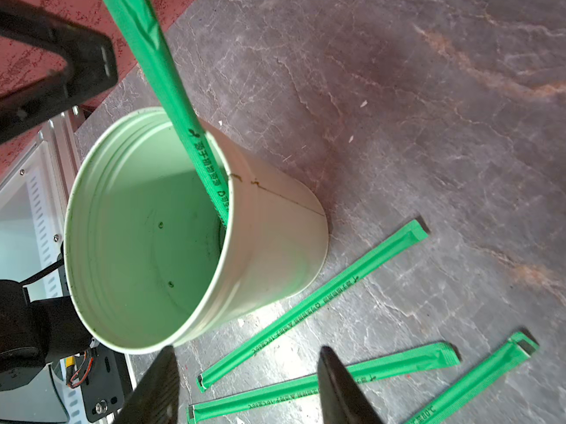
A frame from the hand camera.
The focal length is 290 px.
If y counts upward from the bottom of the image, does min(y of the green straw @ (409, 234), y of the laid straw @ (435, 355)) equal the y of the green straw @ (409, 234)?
no
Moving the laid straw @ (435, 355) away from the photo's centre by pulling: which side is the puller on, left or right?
right
